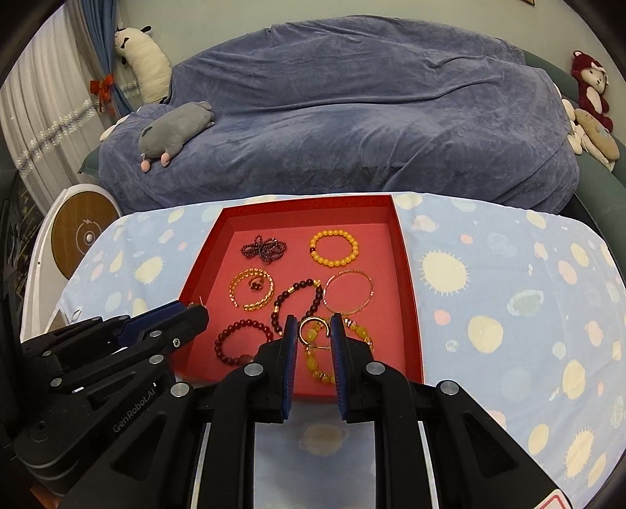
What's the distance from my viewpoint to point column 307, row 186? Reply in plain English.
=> 79.9 centimetres, roughly.
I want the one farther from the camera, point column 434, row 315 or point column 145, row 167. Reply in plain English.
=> Point column 145, row 167 is further.
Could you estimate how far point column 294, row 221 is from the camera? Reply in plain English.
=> Close to 34.1 centimetres.
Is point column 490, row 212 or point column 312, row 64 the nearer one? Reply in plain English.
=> Going with point column 490, row 212.
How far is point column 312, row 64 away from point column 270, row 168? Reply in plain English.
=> Roughly 61.0 centimetres in a straight line.
